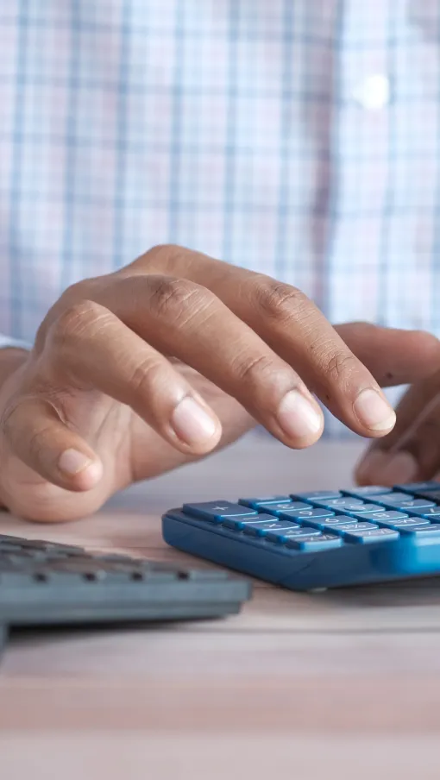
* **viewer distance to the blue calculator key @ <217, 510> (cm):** 44
